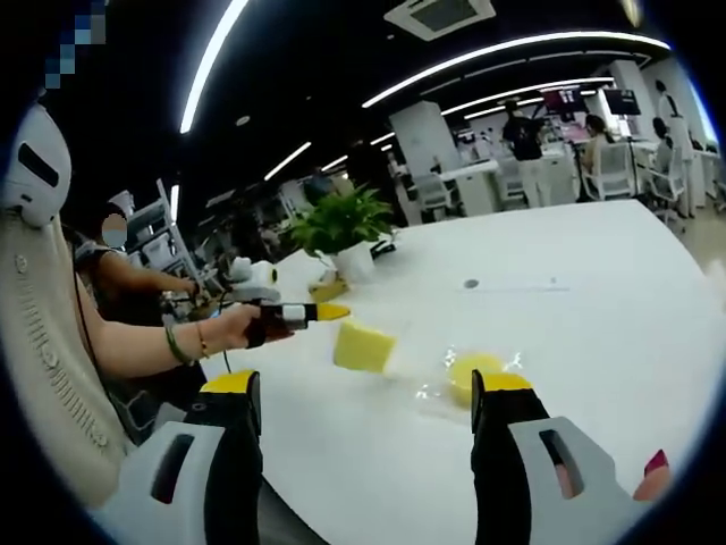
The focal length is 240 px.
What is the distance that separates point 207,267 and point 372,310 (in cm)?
565.7

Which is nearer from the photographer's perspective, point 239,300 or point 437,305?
point 239,300

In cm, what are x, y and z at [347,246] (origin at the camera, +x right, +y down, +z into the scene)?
(-5.8, -7.3, 82.3)

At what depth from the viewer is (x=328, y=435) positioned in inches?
12.38

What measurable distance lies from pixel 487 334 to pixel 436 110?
6.110 m

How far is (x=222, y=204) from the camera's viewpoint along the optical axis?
4717mm

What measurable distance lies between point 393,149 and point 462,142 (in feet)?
5.865

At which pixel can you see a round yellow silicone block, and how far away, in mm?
(462, 379), 285 mm

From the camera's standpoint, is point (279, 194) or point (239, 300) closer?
point (239, 300)

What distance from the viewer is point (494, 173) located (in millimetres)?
2781

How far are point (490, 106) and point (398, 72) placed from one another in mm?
3236

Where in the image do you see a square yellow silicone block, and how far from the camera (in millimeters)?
(363, 345), 345 millimeters

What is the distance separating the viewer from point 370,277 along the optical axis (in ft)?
2.814

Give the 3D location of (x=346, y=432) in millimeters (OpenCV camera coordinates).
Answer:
(-28, 256, 312)

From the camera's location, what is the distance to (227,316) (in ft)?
1.033

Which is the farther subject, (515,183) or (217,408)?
(515,183)

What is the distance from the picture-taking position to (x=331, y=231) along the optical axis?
0.728 metres

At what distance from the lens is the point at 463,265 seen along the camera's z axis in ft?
2.182

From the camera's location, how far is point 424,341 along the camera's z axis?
1.466 ft
